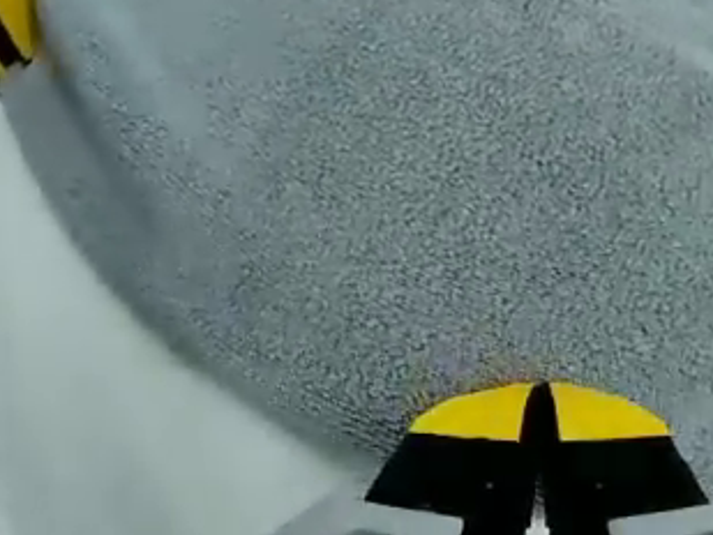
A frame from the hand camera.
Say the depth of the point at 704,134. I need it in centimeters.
13.5 centimeters
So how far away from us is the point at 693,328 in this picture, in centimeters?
11.9 centimeters
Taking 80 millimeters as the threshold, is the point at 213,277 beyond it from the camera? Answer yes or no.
Yes
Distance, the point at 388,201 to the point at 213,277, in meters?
0.053 meters
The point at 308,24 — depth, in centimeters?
15.2 centimeters
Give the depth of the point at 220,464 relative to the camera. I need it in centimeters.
12.2 centimeters
